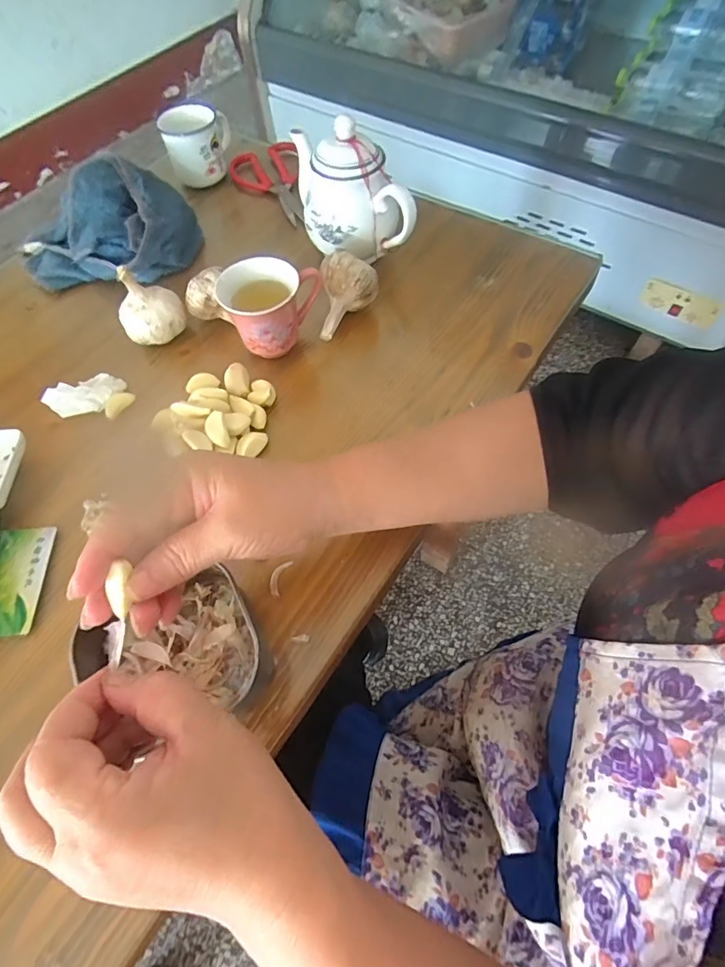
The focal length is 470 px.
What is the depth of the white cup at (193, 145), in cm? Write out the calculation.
Opposite edges: (193, 102), (194, 189)
Actual size ≈ 11.0 cm
Size in the image = √((194 − 193)² + (189 − 102)²) = 87 px
Distance from the camera = focal length × actual size / size in the image = 470 × 11.0 / 87 = 59.4 cm
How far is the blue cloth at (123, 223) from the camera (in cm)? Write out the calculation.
Opposite edges: (22, 245), (203, 245)
Actual size ≈ 20.1 cm
Size in the image = 203 − 22 = 181 px
Distance from the camera = focal length × actual size / size in the image = 470 × 20.1 / 181 = 52.2 cm
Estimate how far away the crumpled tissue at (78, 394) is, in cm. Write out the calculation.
Opposite edges: (42, 403), (126, 384)
Actual size ≈ 8.0 cm
Size in the image = √((126 − 42)² + (403 − 384)²) = 86 px
Distance from the camera = focal length × actual size / size in the image = 470 × 8.0 / 86 = 43.7 cm
